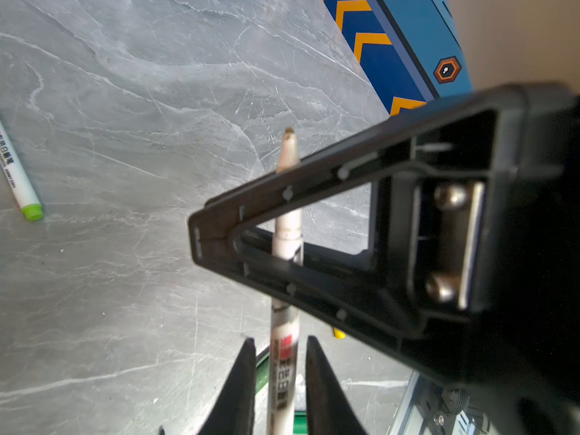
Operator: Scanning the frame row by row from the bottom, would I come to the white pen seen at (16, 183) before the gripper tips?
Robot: no
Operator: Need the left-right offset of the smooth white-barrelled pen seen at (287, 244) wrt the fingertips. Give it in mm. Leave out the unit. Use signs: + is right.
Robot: 1
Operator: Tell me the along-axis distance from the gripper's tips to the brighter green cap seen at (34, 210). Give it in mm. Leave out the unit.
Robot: 90
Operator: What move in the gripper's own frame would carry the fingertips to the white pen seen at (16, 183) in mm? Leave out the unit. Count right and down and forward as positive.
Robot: [-183, -26, 97]
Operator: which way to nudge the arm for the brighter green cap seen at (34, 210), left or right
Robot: left
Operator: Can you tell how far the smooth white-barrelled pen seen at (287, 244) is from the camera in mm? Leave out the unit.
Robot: 80
